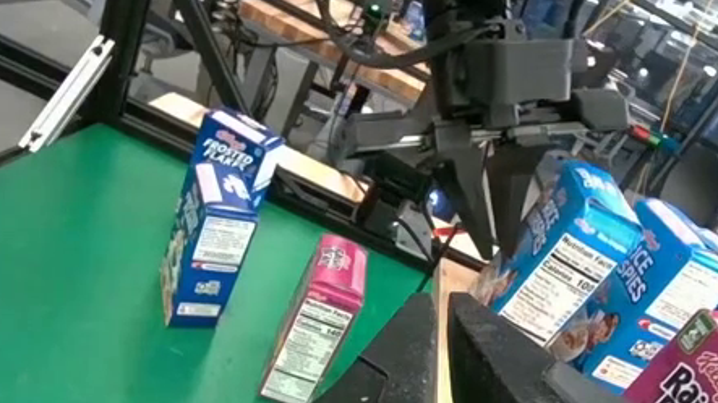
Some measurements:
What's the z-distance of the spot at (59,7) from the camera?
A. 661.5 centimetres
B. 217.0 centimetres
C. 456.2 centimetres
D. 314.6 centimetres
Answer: D.
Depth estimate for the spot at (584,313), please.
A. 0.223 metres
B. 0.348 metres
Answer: B.
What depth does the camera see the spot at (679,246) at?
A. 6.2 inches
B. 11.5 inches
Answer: B.
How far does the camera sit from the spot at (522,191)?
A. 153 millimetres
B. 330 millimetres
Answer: B.
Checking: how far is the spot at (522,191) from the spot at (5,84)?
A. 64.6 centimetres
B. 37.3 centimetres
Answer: A.
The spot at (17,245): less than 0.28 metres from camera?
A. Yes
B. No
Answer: B.
